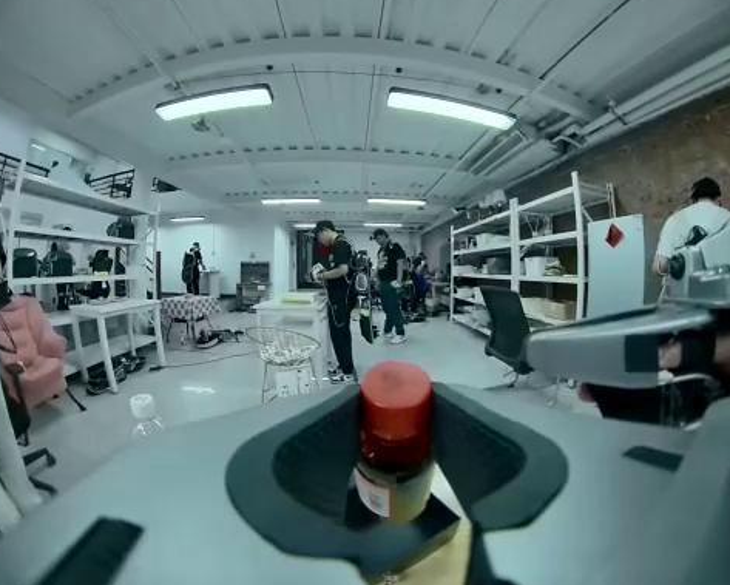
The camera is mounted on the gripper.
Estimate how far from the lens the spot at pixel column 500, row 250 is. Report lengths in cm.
329.4 centimetres.
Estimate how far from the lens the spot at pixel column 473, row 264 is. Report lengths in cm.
438.6 centimetres.
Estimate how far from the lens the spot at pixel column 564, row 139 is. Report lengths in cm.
178.2 centimetres.
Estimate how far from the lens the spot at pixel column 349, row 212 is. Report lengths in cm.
487.3 centimetres.
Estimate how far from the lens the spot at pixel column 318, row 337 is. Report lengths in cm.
198.1 centimetres.
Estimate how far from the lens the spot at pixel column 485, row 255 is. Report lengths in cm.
399.2 centimetres.
